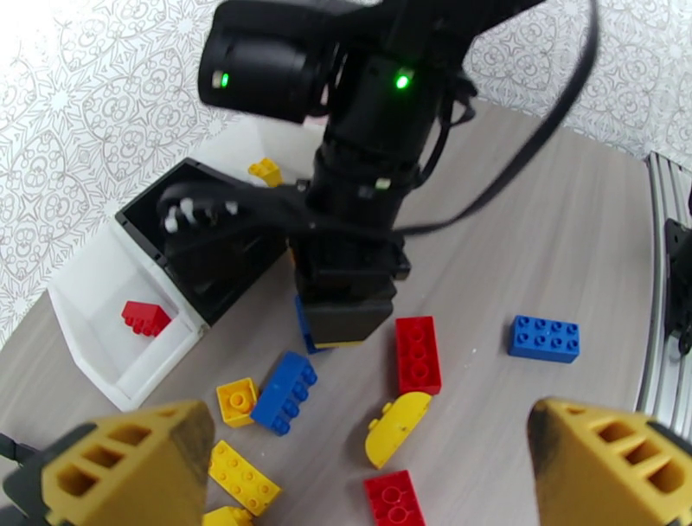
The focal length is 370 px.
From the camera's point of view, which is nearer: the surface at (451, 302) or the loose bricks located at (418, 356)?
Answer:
loose bricks located at (418, 356)
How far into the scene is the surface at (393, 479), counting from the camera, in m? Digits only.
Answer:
0.209
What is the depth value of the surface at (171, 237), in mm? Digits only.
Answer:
193
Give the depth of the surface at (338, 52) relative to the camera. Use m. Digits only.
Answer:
0.153
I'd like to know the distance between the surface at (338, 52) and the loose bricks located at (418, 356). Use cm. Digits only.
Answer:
22.3
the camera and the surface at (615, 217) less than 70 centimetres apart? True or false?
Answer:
true
